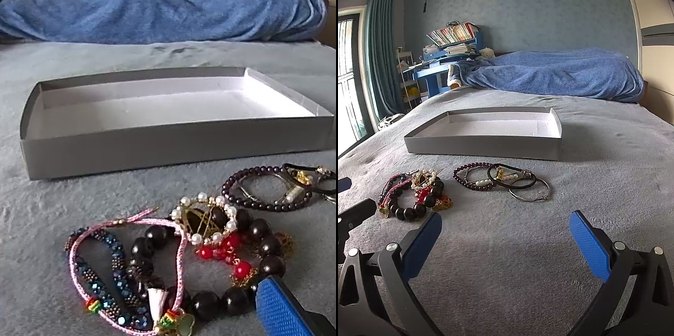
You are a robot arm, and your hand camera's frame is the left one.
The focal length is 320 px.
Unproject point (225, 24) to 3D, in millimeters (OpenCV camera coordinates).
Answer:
(203, -480, 1009)

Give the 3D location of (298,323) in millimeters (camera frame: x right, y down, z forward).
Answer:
(39, 43, 79)

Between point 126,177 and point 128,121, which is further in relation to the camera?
point 128,121

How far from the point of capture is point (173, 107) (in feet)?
1.27

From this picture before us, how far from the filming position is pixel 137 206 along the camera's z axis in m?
0.22

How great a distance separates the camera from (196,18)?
100.5cm

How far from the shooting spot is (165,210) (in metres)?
0.22

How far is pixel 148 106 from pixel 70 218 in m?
0.21

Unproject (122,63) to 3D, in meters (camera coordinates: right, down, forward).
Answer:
(-0.085, -0.210, 0.620)

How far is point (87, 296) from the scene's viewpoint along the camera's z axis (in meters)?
0.15

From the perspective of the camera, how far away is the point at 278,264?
15.9cm

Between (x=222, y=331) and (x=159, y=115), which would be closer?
(x=222, y=331)

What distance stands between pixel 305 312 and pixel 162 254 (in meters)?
0.11

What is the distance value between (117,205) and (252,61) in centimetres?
59.2

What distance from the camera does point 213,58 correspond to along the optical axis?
0.68 m

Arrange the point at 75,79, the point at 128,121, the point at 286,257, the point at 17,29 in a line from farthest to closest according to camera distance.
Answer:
1. the point at 17,29
2. the point at 75,79
3. the point at 128,121
4. the point at 286,257

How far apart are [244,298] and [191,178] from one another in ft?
0.41

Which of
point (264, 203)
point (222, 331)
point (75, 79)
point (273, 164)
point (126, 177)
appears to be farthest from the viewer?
point (75, 79)

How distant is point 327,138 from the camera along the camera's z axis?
30.4 cm

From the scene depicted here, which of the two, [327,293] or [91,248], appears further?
[91,248]

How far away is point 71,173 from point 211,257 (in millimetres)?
128

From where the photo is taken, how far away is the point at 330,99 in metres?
0.48

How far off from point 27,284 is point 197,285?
92mm
